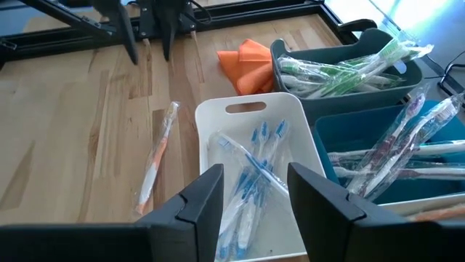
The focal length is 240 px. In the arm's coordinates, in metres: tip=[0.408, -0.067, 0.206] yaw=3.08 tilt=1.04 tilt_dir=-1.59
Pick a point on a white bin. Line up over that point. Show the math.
White bin: pixel (278, 244)
Where the gripper would land: (258, 258)
Offset right in the image ~ 0.023 m
Offset up in the image ~ 0.013 m
Image right, in the arm's axes = (cos(yaw), sin(yaw)) = (cos(3.08), sin(3.08)) = (-0.998, 0.062)
Image up, in the arm's axes = (-sin(yaw), cos(yaw)) = (-0.062, -0.998)
Move = offset right * image right + offset up * image up = 0.023 * (-0.998, 0.062) + 0.013 * (-0.062, -0.998) = (-0.024, -0.012) m
Target = tip + move = (0.408, -0.067) + (-0.024, -0.012) = (0.384, -0.079) m
Distance to move = sqrt((-0.024)**2 + (-0.012)**2) = 0.027 m
Already lined up (within 0.02 m)? 0.027 >= 0.02, so no
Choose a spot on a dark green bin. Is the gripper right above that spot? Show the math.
Dark green bin: pixel (323, 106)
Where the gripper would land: (258, 258)
Offset right in the image ~ 0.095 m
Offset up in the image ~ 0.169 m
Image right, in the arm's axes = (cos(yaw), sin(yaw)) = (cos(3.08), sin(3.08)) = (-0.998, 0.062)
Image up, in the arm's axes = (-sin(yaw), cos(yaw)) = (-0.062, -0.998)
Move = offset right * image right + offset up * image up = 0.095 * (-0.998, 0.062) + 0.169 * (-0.062, -0.998) = (-0.105, -0.163) m
Target = tip + move = (0.408, -0.067) + (-0.105, -0.163) = (0.303, -0.230) m
Distance to move = sqrt((-0.105)**2 + (-0.163)**2) = 0.194 m
Lined up (within 0.02 m)? 0.194 >= 0.02, so no
